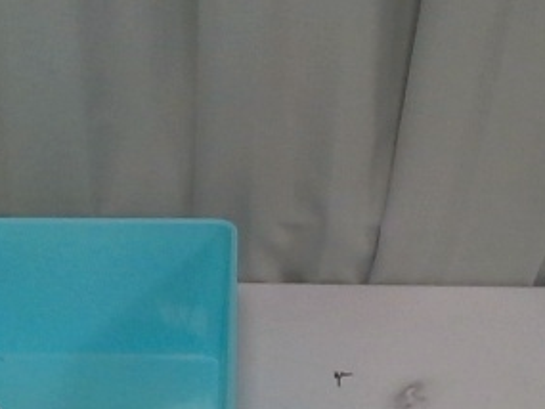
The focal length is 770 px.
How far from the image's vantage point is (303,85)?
1.615ft

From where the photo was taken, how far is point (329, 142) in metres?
0.52

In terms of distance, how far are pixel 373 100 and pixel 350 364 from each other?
17.7 cm

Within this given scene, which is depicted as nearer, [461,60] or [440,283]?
[461,60]

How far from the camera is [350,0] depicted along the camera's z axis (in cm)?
46.4

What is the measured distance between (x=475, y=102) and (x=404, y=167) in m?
0.06

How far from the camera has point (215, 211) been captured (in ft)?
1.79

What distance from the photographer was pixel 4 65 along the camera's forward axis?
47.7cm

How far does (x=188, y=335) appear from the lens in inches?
19.80

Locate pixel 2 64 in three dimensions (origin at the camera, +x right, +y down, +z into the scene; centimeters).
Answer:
(-16.9, -8.8, 47.6)

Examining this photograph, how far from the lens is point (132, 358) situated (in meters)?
0.50

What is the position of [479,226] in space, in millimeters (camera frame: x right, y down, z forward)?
(150, 17, 564)

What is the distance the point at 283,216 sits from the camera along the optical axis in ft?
1.82

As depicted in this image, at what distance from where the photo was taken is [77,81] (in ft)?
1.59

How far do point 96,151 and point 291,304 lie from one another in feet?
0.60

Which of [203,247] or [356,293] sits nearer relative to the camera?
[203,247]

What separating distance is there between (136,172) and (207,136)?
0.06 meters

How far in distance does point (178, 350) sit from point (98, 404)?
68 millimetres

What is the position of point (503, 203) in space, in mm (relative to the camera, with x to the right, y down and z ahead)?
(164, 0, 551)

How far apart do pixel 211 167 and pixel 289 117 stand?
64 mm
